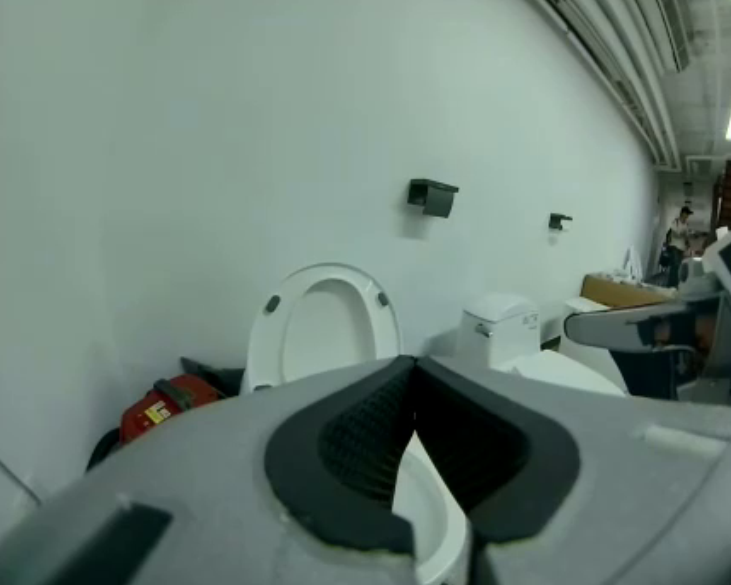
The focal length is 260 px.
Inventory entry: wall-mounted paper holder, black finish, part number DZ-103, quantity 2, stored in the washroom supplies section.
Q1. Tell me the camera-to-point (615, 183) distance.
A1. 177.9 cm

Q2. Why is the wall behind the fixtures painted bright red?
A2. The wall behind the fixtures is not bright red; it is a pale, whitish colour.

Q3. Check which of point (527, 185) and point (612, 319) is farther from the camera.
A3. point (527, 185)

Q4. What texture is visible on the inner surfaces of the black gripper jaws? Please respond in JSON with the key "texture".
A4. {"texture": "a fine, grid-like textured pattern"}

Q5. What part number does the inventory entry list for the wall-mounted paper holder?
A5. The inventory entry lists the part number DZ-103.

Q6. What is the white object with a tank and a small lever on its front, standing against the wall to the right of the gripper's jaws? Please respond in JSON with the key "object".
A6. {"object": "toilet"}

